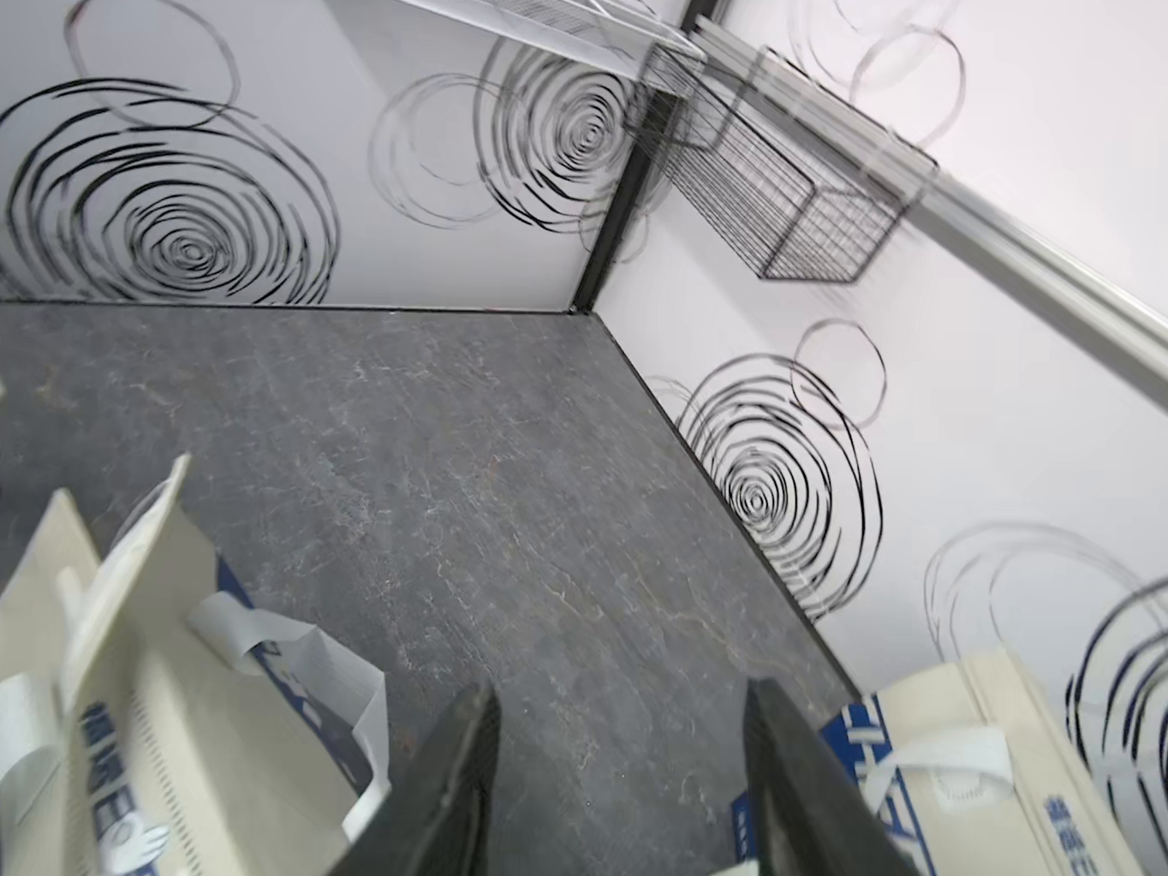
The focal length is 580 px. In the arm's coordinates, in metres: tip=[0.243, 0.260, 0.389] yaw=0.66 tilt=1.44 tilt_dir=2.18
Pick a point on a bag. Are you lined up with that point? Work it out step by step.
Bag: at (199, 758)
Spot straight below the gripper: below the image
Error right in the image ≈ -0.082 m
Error up in the image ≈ 0.026 m
Image right, in the arm's axes = (cos(yaw), sin(yaw)) = (cos(0.66), sin(0.66)) = (0.790, 0.613)
Image up, in the arm's axes = (-sin(yaw), cos(yaw)) = (-0.613, 0.790)
Move = error right * image right + error up * image up = -0.082 * (0.790, 0.613) + 0.026 * (-0.613, 0.790) = (-0.081, -0.030) m
New position = tip + move = (0.243, 0.260) + (-0.081, -0.030) = (0.162, 0.230) m
Length of the move = sqrt((-0.081)^2 + (-0.030)^2) = 0.086 m
Lined up (within 0.02 m)? 0.086 >= 0.02, so no
